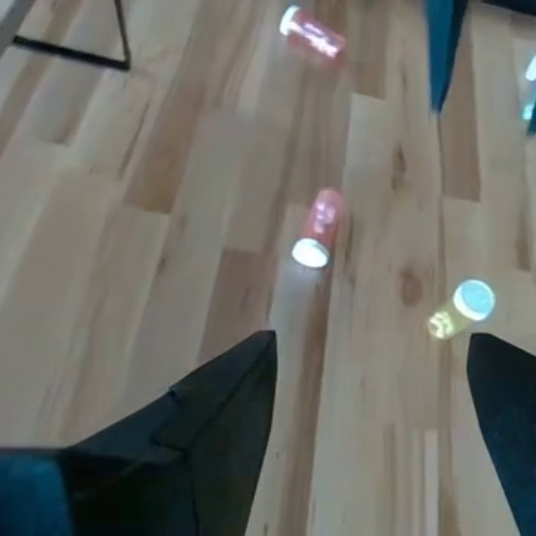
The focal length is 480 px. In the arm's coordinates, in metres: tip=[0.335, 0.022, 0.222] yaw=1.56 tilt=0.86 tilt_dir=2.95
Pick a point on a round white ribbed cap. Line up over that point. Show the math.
Round white ribbed cap: pixel (310, 253)
Spot straight below the gripper: (282, 469)
Gap right in the picture: about 0.011 m
Gap up in the picture: about 0.152 m
Picture right, in the arm's axes = (cos(yaw), sin(yaw)) = (cos(1.56), sin(1.56)) = (0.011, 1.000)
Picture up, in the arm's axes = (-sin(yaw), cos(yaw)) = (-1.000, 0.011)
Move = gap right * picture right + gap up * picture up = 0.011 * (0.011, 1.000) + 0.152 * (-1.000, 0.011) = (-0.152, 0.013) m
Goal = tip + move = (0.335, 0.022) + (-0.152, 0.013) = (0.183, 0.035) m
Distance to move = sqrt((-0.152)^2 + 0.013^2) = 0.153 m
Lined up to begin with (within 0.02 m)? 0.153 >= 0.02, so no
